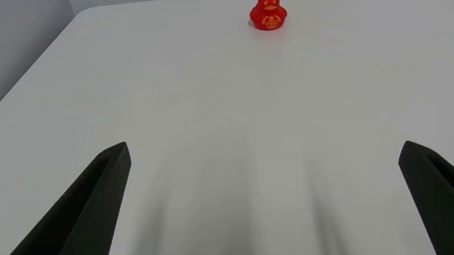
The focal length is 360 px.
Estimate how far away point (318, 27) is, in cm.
43.9
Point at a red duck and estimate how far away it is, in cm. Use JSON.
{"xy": [268, 14], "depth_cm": 43.3}
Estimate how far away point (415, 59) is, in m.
0.360
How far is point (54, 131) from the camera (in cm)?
32.1
